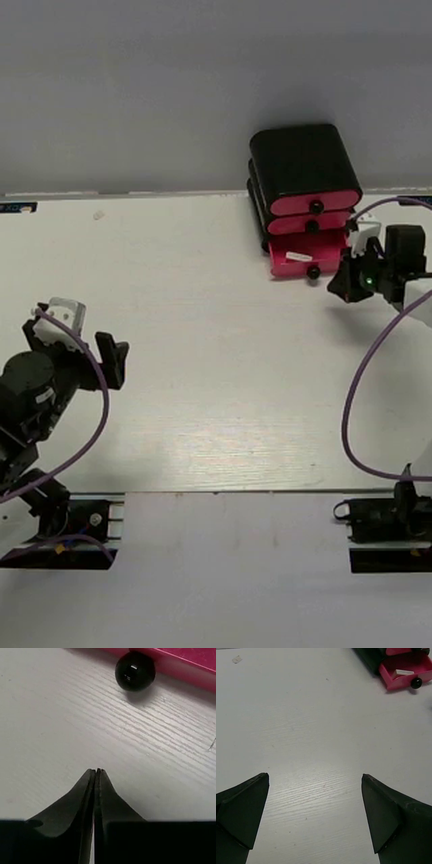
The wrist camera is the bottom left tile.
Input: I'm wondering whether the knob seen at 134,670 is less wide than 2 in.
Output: Yes.
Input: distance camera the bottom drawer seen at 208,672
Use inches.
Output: About 6.5 in.
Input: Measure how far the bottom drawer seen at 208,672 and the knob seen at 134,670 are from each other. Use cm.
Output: About 4.8 cm.
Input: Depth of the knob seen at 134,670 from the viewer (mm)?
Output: About 183 mm.
